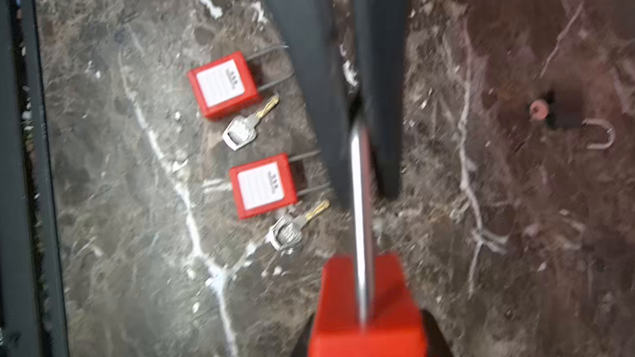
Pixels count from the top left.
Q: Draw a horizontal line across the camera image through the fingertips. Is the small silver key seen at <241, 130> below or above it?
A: above
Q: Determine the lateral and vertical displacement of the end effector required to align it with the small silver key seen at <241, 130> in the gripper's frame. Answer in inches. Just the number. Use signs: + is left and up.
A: (4.0, -1.7)
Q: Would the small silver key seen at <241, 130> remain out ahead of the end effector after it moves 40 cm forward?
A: no
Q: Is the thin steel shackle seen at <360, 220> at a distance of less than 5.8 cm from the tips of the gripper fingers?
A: yes
